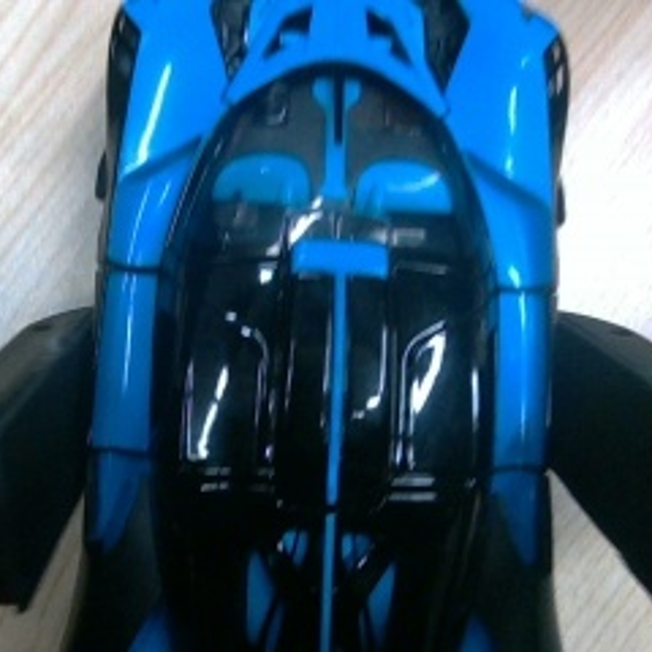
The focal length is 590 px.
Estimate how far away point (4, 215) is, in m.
0.108
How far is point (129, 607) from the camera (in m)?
0.067
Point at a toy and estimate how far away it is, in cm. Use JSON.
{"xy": [357, 264], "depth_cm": 6.8}
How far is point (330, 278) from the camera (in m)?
0.067
